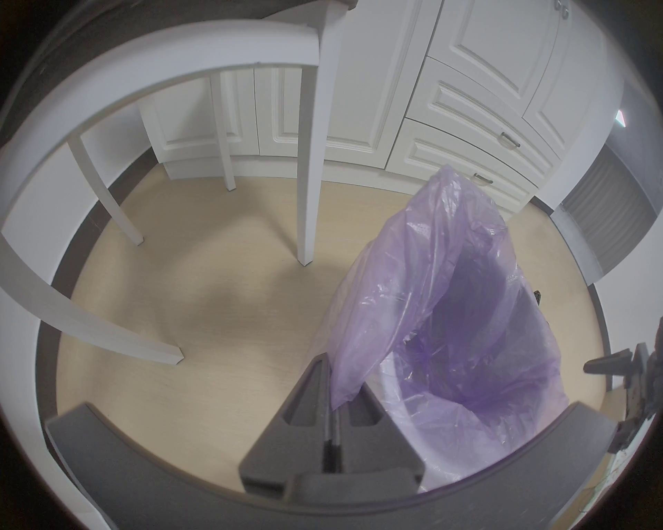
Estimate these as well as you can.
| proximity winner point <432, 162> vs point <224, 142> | point <224, 142> |
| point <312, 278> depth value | 38.5 cm |
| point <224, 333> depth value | 29.5 cm |
